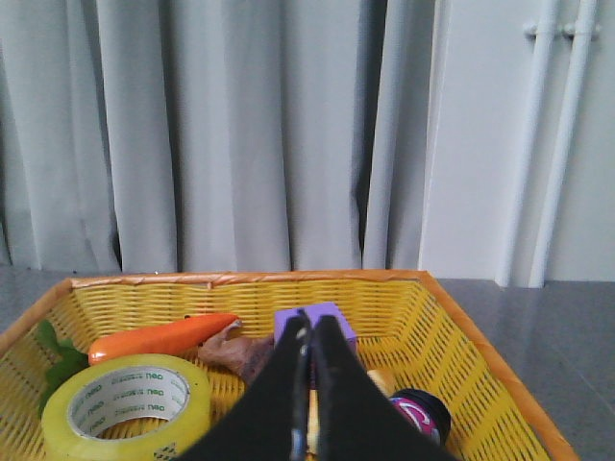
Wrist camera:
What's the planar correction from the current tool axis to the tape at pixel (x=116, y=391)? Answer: left 6 inches, then down 7 inches
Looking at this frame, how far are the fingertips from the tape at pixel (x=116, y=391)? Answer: 12 inches
